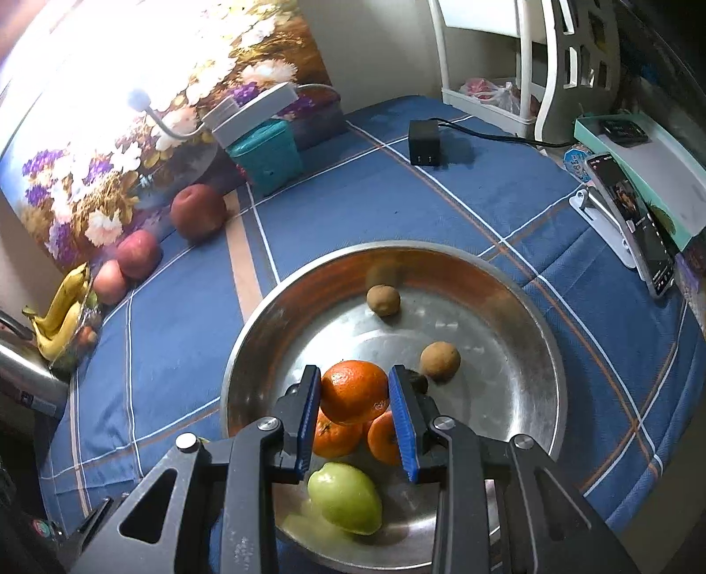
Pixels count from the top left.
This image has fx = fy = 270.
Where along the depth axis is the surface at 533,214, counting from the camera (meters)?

Close to 0.222 m.

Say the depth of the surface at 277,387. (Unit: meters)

Its depth is about 0.198 m.

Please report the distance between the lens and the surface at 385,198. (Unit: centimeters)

I'd estimate 27.3 cm.

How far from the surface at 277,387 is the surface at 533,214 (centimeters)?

About 29.1 cm, straight-line.

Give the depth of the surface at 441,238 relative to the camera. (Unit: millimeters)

The surface at 441,238 sits about 232 mm away.

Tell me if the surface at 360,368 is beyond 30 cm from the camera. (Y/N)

N

